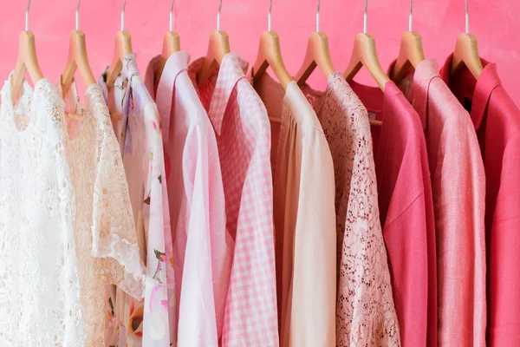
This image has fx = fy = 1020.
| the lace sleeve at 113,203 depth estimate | 6 ft |
